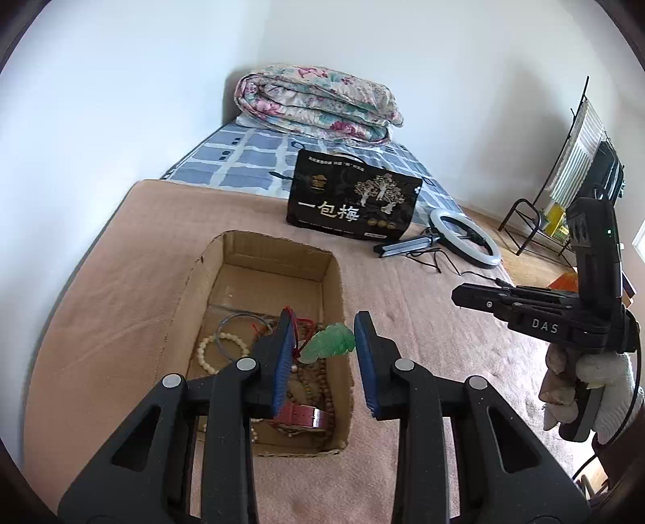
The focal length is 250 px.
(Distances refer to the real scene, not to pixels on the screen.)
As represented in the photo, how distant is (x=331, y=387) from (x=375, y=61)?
1.608 m

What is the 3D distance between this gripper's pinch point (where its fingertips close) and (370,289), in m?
0.283

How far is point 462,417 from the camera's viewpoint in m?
0.056

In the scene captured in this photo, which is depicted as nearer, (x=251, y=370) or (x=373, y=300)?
(x=251, y=370)

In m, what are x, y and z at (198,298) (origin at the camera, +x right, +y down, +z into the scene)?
(-0.149, 0.052, 0.267)

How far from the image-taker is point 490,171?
5.303 feet

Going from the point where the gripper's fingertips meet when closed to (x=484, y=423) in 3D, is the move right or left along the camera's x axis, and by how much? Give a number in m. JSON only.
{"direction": "right", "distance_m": 0.044}

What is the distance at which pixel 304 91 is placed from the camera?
864mm

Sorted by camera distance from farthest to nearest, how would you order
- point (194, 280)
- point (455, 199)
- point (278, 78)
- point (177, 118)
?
point (455, 199) → point (278, 78) → point (177, 118) → point (194, 280)

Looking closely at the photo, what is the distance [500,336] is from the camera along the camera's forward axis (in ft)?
1.268

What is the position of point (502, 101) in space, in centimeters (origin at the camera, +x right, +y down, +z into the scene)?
(133.5, -114.2, 122.7)

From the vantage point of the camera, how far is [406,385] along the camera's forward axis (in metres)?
0.068

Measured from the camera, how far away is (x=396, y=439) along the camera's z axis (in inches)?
8.79

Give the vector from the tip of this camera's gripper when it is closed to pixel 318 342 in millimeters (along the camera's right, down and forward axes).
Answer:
(-2, 8, -16)

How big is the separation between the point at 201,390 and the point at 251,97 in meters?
1.063

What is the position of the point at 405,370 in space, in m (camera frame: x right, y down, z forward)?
(0.027, 0.038, 0.073)

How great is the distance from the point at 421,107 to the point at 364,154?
2.532 feet

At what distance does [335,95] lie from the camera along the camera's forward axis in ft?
2.847

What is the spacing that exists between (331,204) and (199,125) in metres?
0.612

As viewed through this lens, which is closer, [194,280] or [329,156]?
[194,280]

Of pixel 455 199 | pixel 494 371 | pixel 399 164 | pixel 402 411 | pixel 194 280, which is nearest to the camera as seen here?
pixel 402 411

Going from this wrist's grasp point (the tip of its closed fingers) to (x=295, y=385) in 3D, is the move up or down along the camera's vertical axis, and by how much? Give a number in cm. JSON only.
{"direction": "down", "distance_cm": 11.1}

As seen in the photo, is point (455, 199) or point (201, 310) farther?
point (455, 199)

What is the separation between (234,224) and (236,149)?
0.449 meters

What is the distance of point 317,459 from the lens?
19.3 cm

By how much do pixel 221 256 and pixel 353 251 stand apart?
239mm

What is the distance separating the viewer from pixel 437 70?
3.771 ft
